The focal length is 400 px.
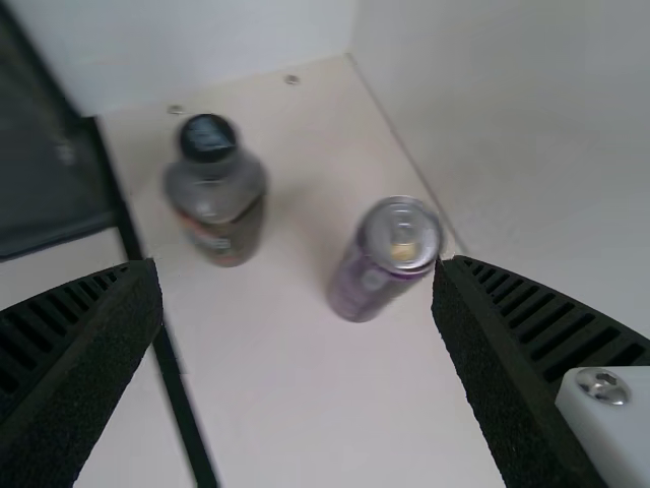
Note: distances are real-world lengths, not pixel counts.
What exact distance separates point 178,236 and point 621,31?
1.200 ft

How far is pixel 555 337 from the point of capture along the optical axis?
0.077 meters

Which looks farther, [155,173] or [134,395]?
[155,173]

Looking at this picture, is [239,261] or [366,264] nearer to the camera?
[366,264]

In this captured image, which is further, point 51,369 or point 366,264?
point 366,264

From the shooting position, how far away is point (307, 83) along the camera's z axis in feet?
1.559

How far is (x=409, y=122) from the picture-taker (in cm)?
42.8

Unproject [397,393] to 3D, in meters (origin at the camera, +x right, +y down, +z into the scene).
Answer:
(0.065, 0.136, 0.360)

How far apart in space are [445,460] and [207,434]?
0.205 m

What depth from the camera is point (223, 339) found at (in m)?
0.358

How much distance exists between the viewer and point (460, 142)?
368 millimetres

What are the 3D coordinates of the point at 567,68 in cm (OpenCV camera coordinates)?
(15.3, -11.1, 24.9)

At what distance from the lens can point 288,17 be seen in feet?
1.367

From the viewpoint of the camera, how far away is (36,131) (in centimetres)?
26.0

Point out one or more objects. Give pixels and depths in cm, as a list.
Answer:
- purple can (375,269): 24.9 cm

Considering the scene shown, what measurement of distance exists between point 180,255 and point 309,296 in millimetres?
129

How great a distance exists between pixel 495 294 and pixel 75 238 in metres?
0.391

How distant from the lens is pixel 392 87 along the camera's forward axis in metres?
0.434
